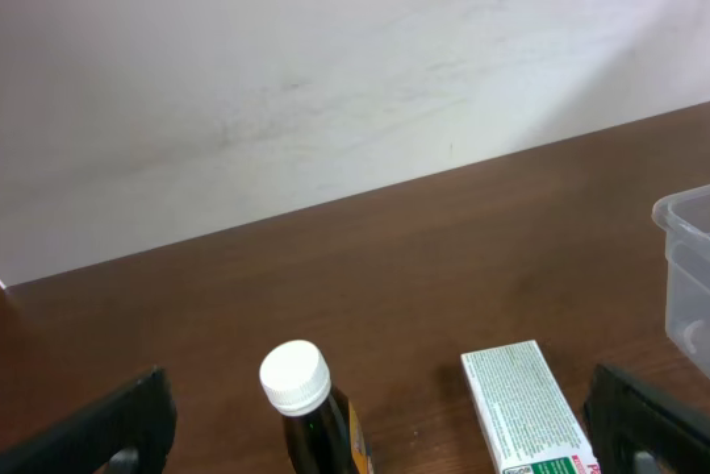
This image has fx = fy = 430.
Q1. Sorting detections by x ascending, would the white-and-green cardboard box at pixel (535,440) come after or before an object sitting exactly at the image centre?
Options: before | after
A1. after

Q2. Which vertical edge of the picture, right or left, is nearest to the white-and-green cardboard box at pixel (535,440)?
Options: right | left
A2. right

